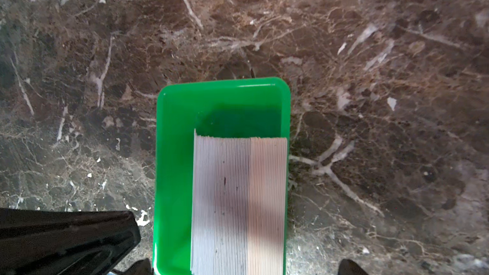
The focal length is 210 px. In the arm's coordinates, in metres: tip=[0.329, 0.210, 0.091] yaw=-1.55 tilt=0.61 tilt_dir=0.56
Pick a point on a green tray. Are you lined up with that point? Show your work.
Green tray: at (210, 100)
Going straight down, the gripper lands at: (258, 246)
Gap right in the image: about -0.040 m
Gap up in the image: about 0.087 m
Image right, in the arm's axes = (cos(yaw), sin(yaw)) = (cos(-1.55), sin(-1.55)) = (0.021, -1.000)
Image up, in the arm's axes = (-sin(yaw), cos(yaw)) = (1.000, 0.021)
Move = gap right * image right + gap up * image up = -0.040 * (0.021, -1.000) + 0.087 * (1.000, 0.021) = (0.086, 0.042) m
New position = tip + move = (0.329, 0.210) + (0.086, 0.042) = (0.415, 0.252) m
Length of the move = sqrt(0.086^2 + 0.042^2) = 0.096 m
Lined up (within 0.02 m)? 0.096 >= 0.02, so no
